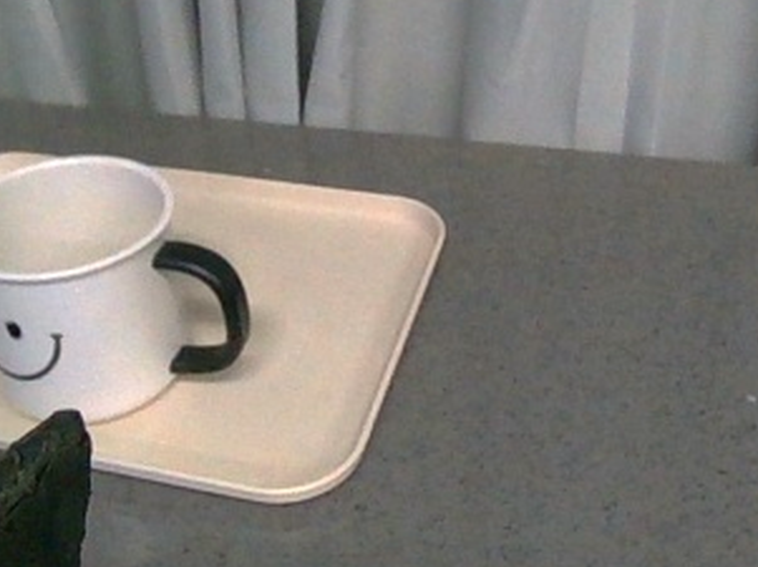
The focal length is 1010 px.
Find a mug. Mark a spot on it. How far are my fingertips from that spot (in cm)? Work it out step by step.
Where the fingertips would meet: pixel (502, 446), depth ≈ 10.0 cm
Mug: pixel (51, 316), depth ≈ 40.2 cm
Forward = object depth - fingertip depth = 40.2 - 10.0 = 30.2 cm
Right of the fingertips ≈ -15.7 cm
Down from the fingertips ≈ 1.6 cm
Total distance = √(forward² + right² + down²) = √(30.2² + (-15.7)² + 1.6²) = 34.1 cm
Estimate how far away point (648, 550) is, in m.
0.386
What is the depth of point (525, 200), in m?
0.614
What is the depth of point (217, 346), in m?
0.455
